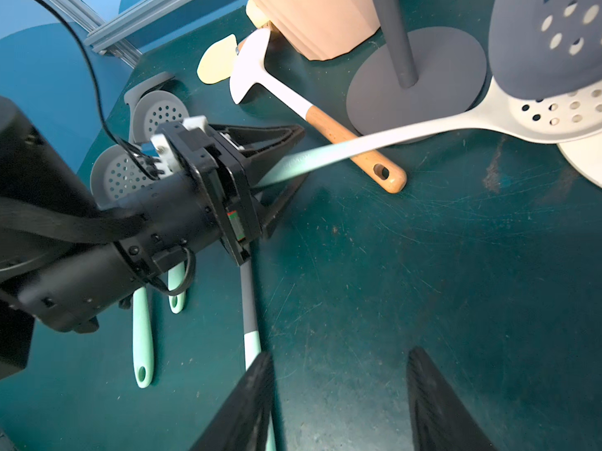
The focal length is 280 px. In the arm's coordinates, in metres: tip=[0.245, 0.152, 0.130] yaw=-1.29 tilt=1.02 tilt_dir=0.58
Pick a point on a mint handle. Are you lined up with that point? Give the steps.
Mint handle: pixel (307, 161)
Spot straight below the gripper: (408, 370)
Offset right in the image ≈ -0.054 m
Offset up in the image ≈ 0.142 m
Image right, in the arm's axes = (cos(yaw), sin(yaw)) = (cos(-1.29), sin(-1.29)) = (0.277, -0.961)
Image up, in the arm's axes = (-sin(yaw), cos(yaw)) = (0.961, 0.277)
Move = offset right × image right + offset up × image up = -0.054 × (0.277, -0.961) + 0.142 × (0.961, 0.277) = (0.122, 0.091) m
Target = tip + move = (0.245, 0.152) + (0.122, 0.091) = (0.367, 0.243) m
Distance to move = √(0.122² + 0.091²) = 0.152 m
Lined up (within 0.02 m)? 0.152 ≥ 0.02, so no
